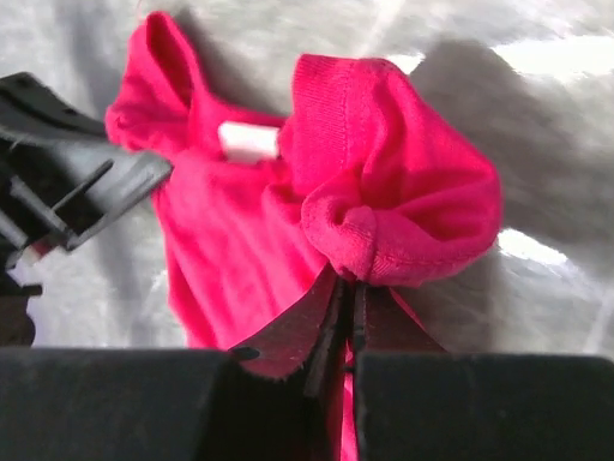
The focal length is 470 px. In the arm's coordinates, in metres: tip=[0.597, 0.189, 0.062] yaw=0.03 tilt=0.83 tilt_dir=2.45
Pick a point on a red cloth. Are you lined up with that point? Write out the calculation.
Red cloth: at (374, 190)
Going straight down, the gripper lands at: (424, 226)
Error right in the image ≈ 0.006 m (measured parallel to the ground, though from here the point appears left of the landing spot)
Error up in the image ≈ 0.025 m
Image right, in the arm's axes = (cos(yaw), sin(yaw)) = (cos(0.03), sin(0.03)) = (1.000, 0.030)
Image up, in the arm's axes = (-sin(yaw), cos(yaw)) = (-0.030, 1.000)
Move = error right × image right + error up × image up = 0.006 × (1.000, 0.030) + 0.025 × (-0.030, 1.000) = (0.005, 0.025) m
New position = tip + move = (0.597, 0.189) + (0.005, 0.025) = (0.602, 0.214) m
Length of the move = √(0.005² + 0.025²) = 0.025 m
Lined up (within 0.02 m)? 0.025 ≥ 0.02, so no
